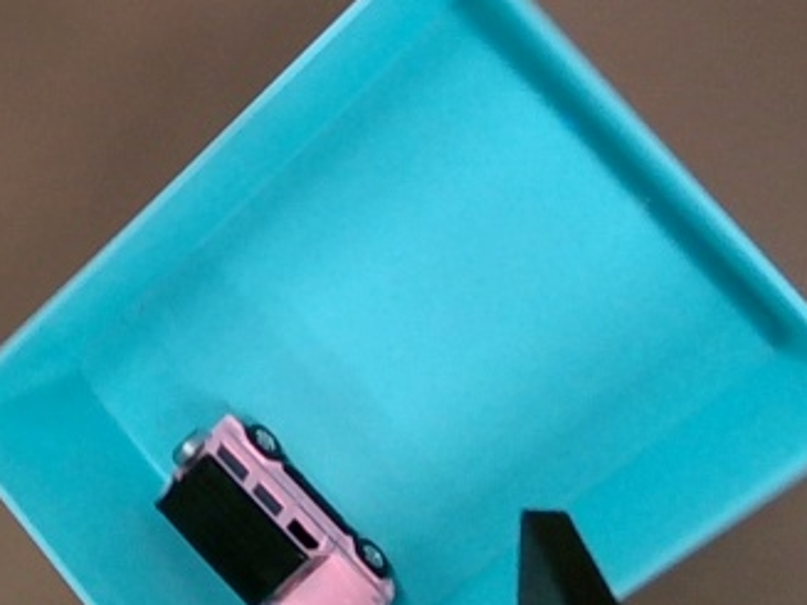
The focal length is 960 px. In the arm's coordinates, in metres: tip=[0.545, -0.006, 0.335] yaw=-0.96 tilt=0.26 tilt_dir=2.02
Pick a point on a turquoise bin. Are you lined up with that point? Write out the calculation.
Turquoise bin: at (438, 265)
Where the gripper would land: (447, 253)
Error right in the image ≈ -0.005 m
Error up in the image ≈ -0.007 m
Image right, in the arm's axes = (cos(yaw), sin(yaw)) = (cos(-0.96), sin(-0.96)) = (0.574, -0.819)
Image up, in the arm's axes = (-sin(yaw), cos(yaw)) = (0.819, 0.574)
Move = error right × image right + error up × image up = -0.005 × (0.574, -0.819) + (-0.007) × (0.819, 0.574) = (-0.009, 0.000) m
Goal = tip + move = (0.545, -0.006) + (-0.009, 0.000) = (0.536, -0.006) m
Distance to move = √((-0.009)² + 0.000²) = 0.009 m
Lined up (within 0.02 m)? 0.009 < 0.02, so yes
